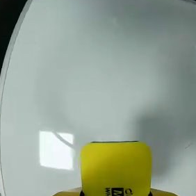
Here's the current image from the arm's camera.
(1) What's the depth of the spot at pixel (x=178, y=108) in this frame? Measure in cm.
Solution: Somewhere near 20.0 cm.
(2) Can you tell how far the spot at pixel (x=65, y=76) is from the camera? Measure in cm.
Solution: 22.9 cm from the camera.
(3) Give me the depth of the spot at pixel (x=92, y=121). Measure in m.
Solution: It's roughly 0.214 m from the lens.
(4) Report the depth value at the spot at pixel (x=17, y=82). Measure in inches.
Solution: That's 9.5 in.
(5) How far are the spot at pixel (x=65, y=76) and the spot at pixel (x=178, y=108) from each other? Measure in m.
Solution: Close to 0.183 m.
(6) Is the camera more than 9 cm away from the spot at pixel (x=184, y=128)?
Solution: yes
